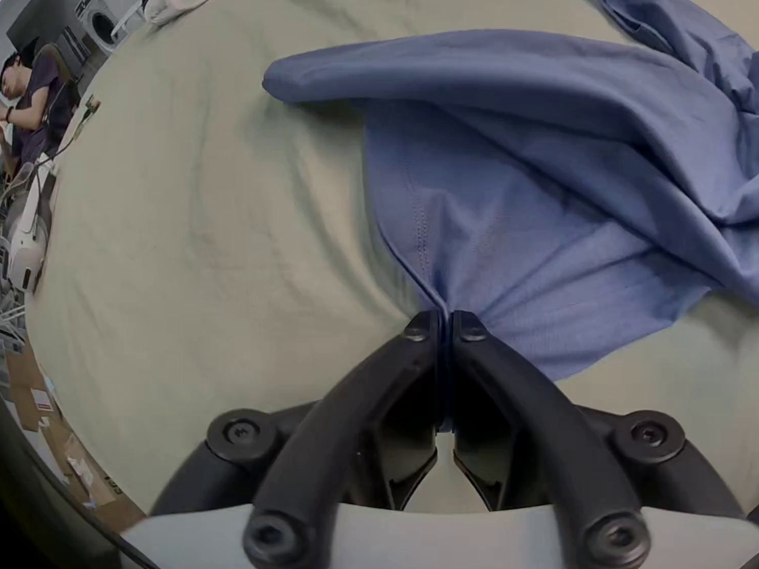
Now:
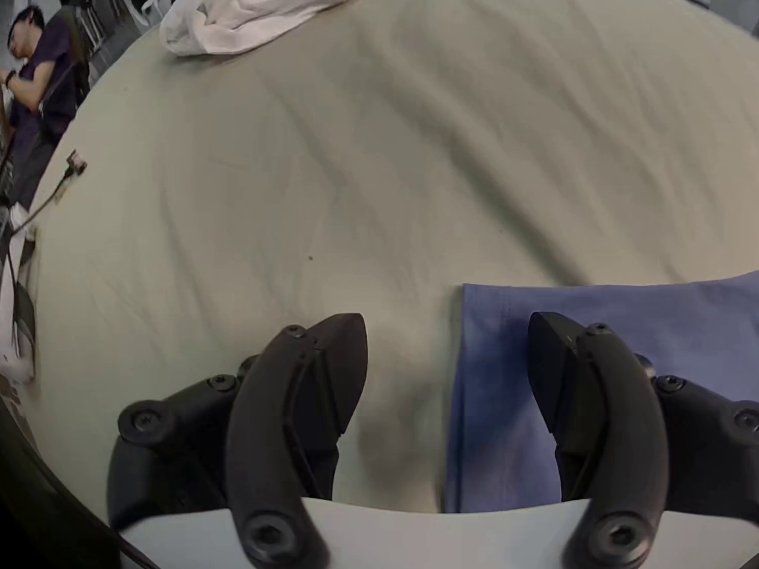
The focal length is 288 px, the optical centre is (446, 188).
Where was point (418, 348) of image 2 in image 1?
[246, 40]
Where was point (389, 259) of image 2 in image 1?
[245, 25]
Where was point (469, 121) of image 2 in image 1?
out of view
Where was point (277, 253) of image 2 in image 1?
[207, 44]
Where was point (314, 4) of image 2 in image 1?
out of view
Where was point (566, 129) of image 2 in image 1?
out of view
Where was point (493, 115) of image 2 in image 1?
out of view
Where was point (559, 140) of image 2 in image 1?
out of view
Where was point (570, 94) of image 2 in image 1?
out of view
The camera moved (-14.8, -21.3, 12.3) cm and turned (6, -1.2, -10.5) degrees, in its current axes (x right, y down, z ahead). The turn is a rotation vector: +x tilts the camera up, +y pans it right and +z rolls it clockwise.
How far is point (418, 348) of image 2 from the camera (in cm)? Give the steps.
Match in image 1: (246, 40)
Lens distortion: too large to triangulate
Depth ≈ 10.3 cm
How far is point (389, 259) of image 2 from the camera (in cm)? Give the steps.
Match in image 1: (245, 25)
Lens distortion: too large to triangulate
Depth ≈ 12.2 cm
